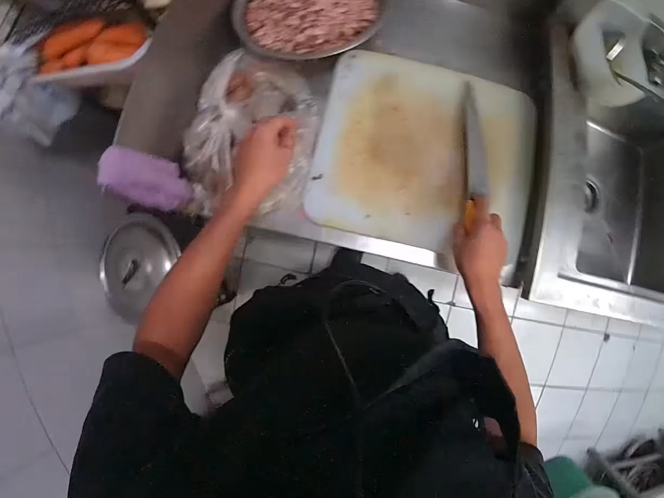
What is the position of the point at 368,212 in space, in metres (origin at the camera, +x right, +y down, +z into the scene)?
(0.062, -0.063, 0.567)

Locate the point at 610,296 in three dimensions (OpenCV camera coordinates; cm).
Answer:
(54.8, 9.3, 48.2)

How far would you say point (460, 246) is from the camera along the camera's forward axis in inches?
18.34

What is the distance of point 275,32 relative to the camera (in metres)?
0.519

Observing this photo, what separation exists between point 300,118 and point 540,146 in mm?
446

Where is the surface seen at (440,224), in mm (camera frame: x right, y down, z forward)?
(187, -42, 555)

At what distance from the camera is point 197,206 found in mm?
629

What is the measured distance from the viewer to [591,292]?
1.568ft

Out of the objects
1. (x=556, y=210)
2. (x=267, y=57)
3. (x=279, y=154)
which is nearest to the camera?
(x=279, y=154)

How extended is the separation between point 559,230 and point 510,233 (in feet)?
0.310

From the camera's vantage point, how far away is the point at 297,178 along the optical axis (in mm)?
576

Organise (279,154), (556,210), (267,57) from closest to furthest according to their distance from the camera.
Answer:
(279,154) < (556,210) < (267,57)

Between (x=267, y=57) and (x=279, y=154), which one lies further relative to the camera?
(x=267, y=57)

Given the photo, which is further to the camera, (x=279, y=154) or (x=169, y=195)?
(x=169, y=195)

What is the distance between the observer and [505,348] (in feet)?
1.249

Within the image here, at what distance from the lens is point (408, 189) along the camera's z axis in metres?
0.559

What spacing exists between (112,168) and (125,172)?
0.026 metres

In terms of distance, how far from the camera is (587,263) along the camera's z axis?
71.9 centimetres

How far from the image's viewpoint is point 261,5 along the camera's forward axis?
0.521 metres

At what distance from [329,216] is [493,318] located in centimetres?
31.7

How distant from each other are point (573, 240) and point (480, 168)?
219mm

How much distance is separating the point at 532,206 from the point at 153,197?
65.4 centimetres
